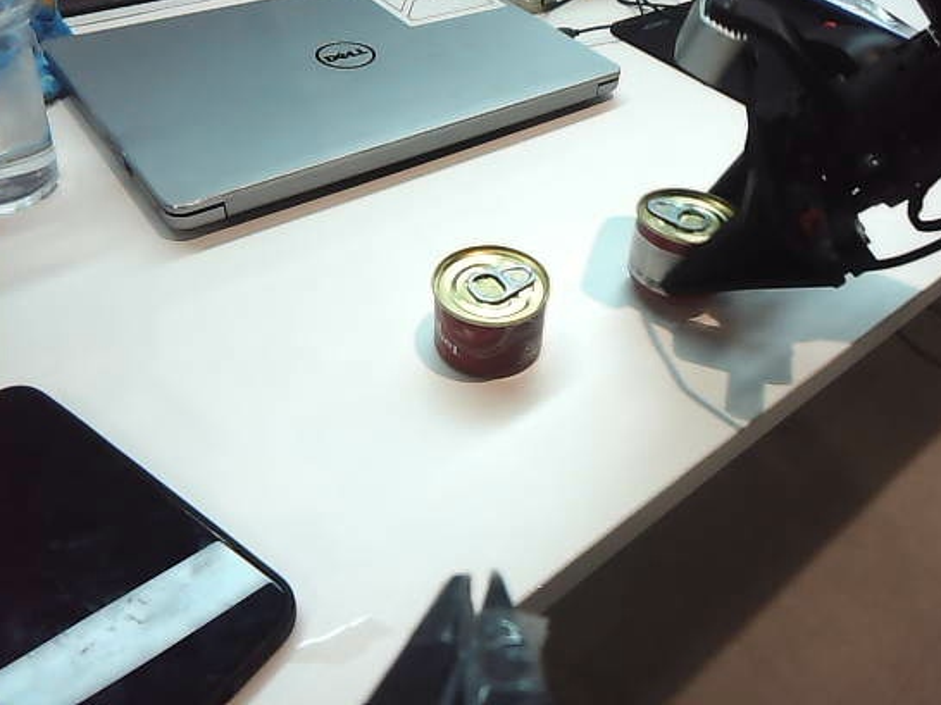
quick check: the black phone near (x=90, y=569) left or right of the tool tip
Left.

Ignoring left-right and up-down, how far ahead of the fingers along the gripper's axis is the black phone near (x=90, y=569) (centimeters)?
Roughly 12.4 centimeters.

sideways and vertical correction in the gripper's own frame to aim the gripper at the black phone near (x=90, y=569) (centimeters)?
15.0 centimeters to the left, 13.4 centimeters down.

